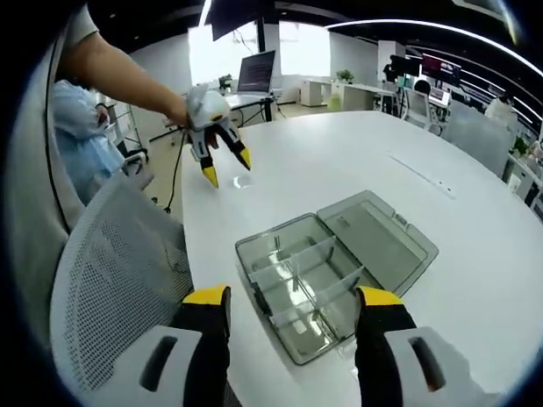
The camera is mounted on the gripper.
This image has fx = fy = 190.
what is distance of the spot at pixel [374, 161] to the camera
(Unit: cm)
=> around 44.6 cm
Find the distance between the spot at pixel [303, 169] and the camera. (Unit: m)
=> around 0.438 m
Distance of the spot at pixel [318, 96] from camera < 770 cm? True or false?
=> true
